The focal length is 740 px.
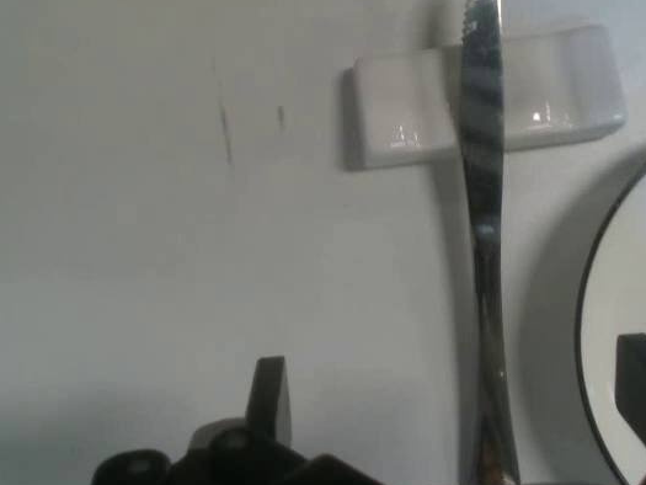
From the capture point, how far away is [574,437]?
0.986 ft

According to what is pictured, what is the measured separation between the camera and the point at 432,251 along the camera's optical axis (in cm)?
30.6

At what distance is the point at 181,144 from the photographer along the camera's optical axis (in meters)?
0.310

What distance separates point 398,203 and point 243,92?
0.262 feet

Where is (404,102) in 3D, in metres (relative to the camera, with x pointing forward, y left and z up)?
(0.293, -0.032, 0.055)

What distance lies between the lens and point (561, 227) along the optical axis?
12.09 inches

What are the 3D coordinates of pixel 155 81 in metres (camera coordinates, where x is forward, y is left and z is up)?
(0.312, 0.070, 0.067)

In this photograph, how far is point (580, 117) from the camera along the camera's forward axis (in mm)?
291

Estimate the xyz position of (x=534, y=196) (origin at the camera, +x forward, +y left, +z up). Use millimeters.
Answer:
(308, -87, 19)

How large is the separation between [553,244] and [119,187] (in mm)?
180

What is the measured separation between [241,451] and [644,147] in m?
0.249

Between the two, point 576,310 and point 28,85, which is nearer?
point 576,310

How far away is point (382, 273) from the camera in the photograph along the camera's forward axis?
1.002 feet

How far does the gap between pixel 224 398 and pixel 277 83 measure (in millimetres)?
132

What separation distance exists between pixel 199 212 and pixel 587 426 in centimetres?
17.9

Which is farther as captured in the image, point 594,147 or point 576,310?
point 594,147

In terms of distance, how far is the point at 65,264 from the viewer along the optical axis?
30.6 cm

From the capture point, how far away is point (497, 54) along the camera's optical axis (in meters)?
0.286

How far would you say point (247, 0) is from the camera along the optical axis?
1.033 feet

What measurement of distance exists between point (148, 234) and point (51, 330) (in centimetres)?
5.5

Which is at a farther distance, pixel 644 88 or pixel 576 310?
pixel 644 88
